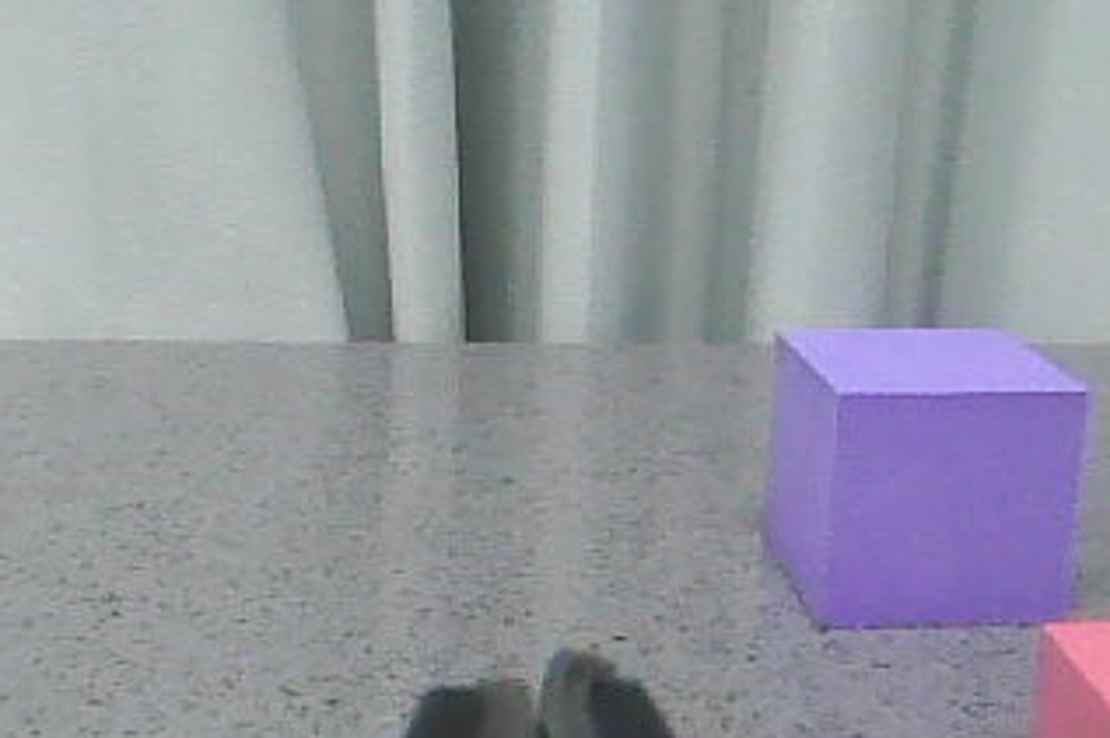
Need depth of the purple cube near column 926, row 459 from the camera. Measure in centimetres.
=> 40.5 centimetres
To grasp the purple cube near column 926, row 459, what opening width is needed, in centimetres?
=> 7.9 centimetres
